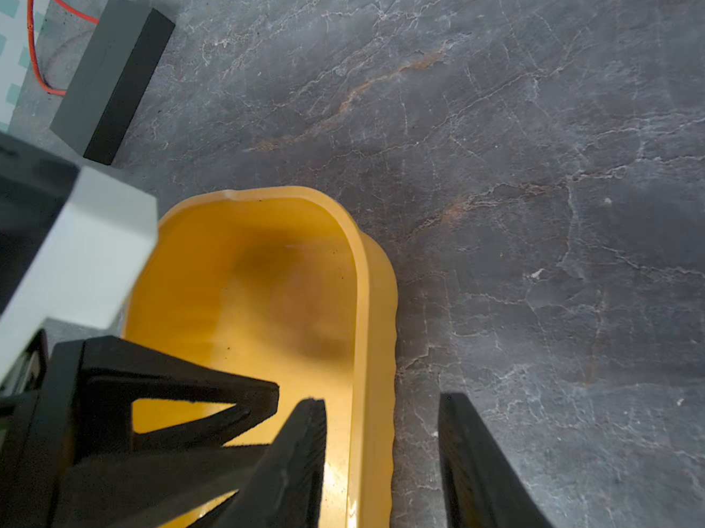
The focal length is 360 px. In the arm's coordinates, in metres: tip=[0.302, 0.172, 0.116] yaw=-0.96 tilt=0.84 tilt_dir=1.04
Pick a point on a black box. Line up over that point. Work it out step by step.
Black box: at (92, 119)
Where the gripper would land: (470, 381)
Gap right in the image ≈ -0.368 m
Gap up in the image ≈ 0.219 m
Image right, in the arm's axes = (cos(yaw), sin(yaw)) = (cos(-0.96), sin(-0.96)) = (0.574, -0.819)
Image up, in the arm's axes = (-sin(yaw), cos(yaw)) = (0.819, 0.574)
Move = gap right * image right + gap up * image up = -0.368 * (0.574, -0.819) + 0.219 * (0.819, 0.574) = (-0.032, 0.427) m
Target = tip + move = (0.302, 0.172) + (-0.032, 0.427) = (0.270, 0.599) m
Length of the move = sqrt((-0.032)^2 + 0.427^2) = 0.428 m
Already lined up (within 0.02 m)? 0.428 >= 0.02, so no
